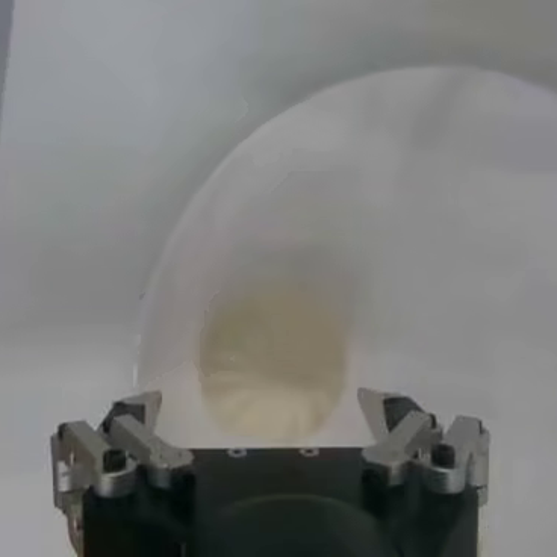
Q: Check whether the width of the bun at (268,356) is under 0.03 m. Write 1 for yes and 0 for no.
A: 0
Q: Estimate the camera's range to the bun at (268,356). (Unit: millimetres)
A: about 268 mm
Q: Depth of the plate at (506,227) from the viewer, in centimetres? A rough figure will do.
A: about 28 cm
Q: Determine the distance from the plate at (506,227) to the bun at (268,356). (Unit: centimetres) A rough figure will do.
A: about 15 cm
